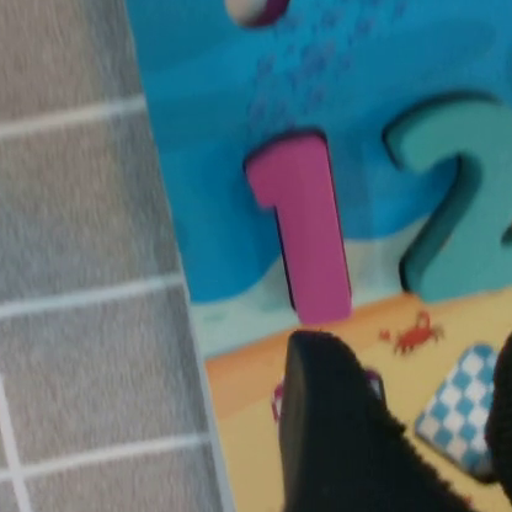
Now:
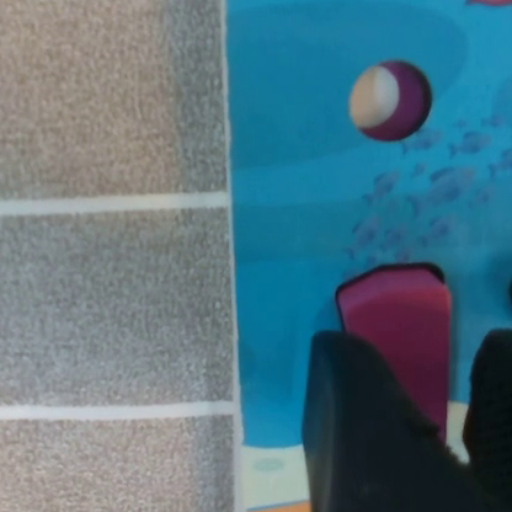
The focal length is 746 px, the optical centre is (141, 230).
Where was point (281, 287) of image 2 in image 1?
[199, 166]
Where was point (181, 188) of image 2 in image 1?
[107, 98]
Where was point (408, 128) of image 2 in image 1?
[276, 15]
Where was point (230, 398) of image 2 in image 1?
[177, 270]
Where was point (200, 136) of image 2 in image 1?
[114, 51]
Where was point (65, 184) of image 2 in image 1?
[12, 109]
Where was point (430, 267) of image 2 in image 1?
[313, 131]
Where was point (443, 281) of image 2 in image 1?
[326, 140]
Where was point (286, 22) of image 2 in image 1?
out of view
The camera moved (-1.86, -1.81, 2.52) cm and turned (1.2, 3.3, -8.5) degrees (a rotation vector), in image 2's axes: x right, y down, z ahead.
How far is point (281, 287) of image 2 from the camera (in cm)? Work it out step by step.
Same point in image 1: (199, 166)
Lens distortion: small
Corrected for the turn = (199, 166) rotated by (-1.2, -3.3, 8.5) degrees = (164, 188)
Parallax in x = 164 - 281 = -117 px
Pixels from centre = 164 - 141 = 23 px
Depth = (focal length × move right - pixels from centre × move ahead) / parallax = (746 × (-1.86) - 23 × 2.52) / (-117) = (-1387.56 - 57.96) / (-117) = -1445.52 / (-117) = 12.4 cm
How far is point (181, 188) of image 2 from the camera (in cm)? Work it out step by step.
Same point in image 1: (107, 98)
Lens distortion: small
Corrected for the turn = (107, 98) rotated by (-1.2, -3.3, 8.5) degrees = (83, 107)
Parallax in x = 83 - 181 = -98 px
Pixels from centre = 83 - 141 = -58 px
Depth = (focal length × move right - pixels from centre × move ahead) / parallax = (746 × (-1.86) - (-58) × 2.52) / (-98) = (-1387.56 - (-146.16)) / (-98) = -1241.4 / (-98) = 12.7 cm
